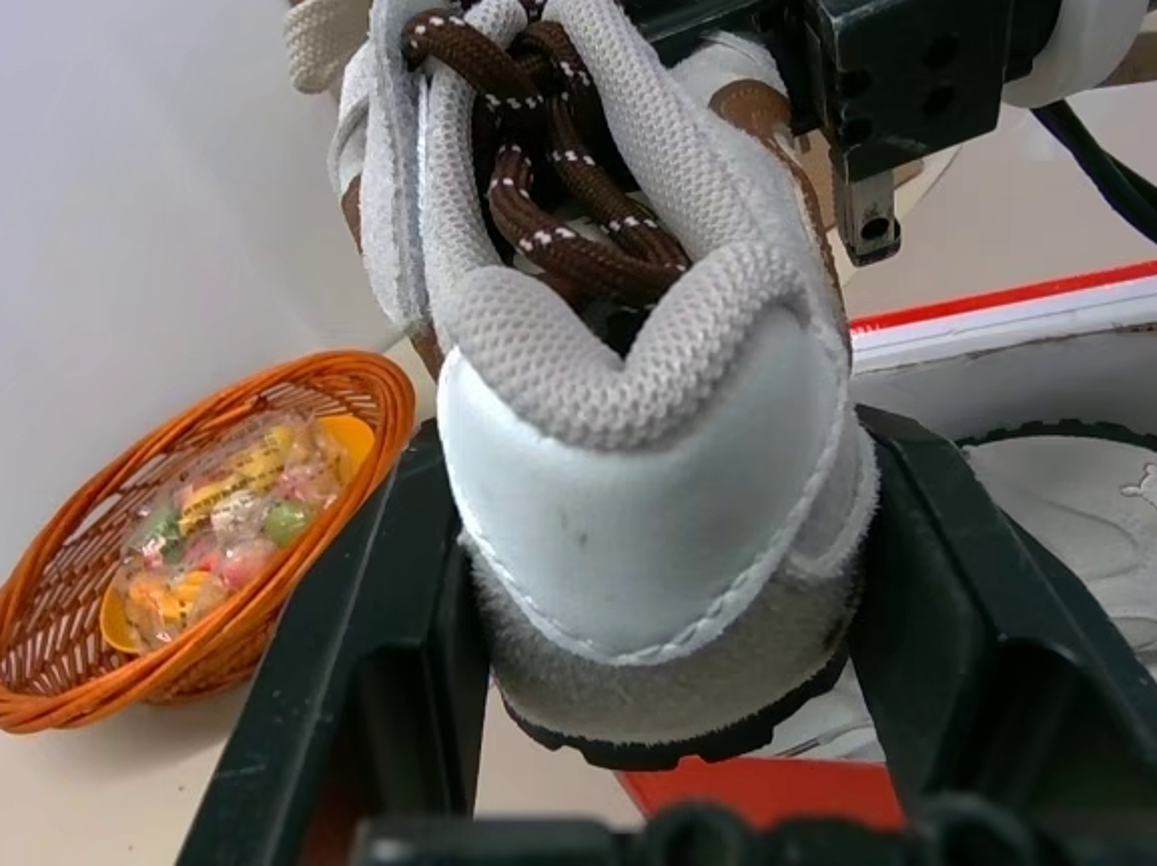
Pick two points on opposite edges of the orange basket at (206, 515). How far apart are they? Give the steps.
Actual size ≈ 26.5 cm
Endpoints: (57, 727), (320, 355)
Size in pixels = √((320 − 57)² + (727 − 355)²) = 456 px
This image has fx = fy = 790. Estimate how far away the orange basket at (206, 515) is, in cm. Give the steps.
Distance from the camera = focal length × actual size / size in pixels = 790 × 26.5 / 456 = 45.9 cm
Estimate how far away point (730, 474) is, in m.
0.060
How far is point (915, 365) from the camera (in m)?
0.280
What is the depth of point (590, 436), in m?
0.058
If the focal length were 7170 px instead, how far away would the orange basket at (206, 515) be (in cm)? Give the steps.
Distance from the camera = focal length × actual size / size in pixels = 7170 × 26.5 / 456 = 416.7 cm
